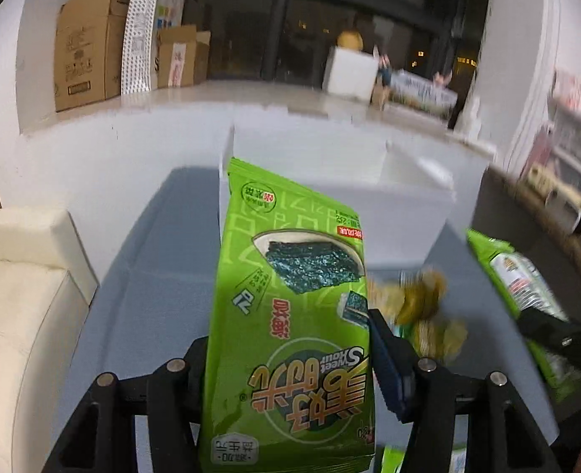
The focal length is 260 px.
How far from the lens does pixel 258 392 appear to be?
7.5cm

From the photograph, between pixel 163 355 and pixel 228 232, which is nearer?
pixel 228 232

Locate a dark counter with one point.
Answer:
(559, 225)

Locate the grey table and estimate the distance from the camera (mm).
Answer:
(147,284), 260 mm

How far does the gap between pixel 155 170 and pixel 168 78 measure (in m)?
0.384

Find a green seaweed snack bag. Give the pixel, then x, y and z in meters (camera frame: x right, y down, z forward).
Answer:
(294,317), at (0.001, 0.031, 0.095)

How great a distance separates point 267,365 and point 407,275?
0.991 ft

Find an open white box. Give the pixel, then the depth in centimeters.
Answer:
(391, 204), 26.9 centimeters

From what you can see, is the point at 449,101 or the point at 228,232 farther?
the point at 449,101

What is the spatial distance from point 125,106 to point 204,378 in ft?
2.048

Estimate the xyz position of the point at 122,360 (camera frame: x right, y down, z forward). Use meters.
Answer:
(-0.160, 0.114, 0.185)

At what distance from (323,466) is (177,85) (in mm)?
913

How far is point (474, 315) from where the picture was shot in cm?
28.2

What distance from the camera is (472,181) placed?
62.6 centimetres

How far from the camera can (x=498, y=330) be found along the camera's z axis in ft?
0.859

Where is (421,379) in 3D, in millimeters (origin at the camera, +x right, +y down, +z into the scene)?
(46, 51, 73)

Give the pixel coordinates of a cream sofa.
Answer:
[17, 305]

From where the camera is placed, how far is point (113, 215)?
0.578 meters

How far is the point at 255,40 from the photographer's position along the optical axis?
79.6 centimetres

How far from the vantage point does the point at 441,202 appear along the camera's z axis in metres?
0.277

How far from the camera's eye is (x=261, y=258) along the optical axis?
0.341 feet

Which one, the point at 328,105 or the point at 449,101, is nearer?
the point at 328,105
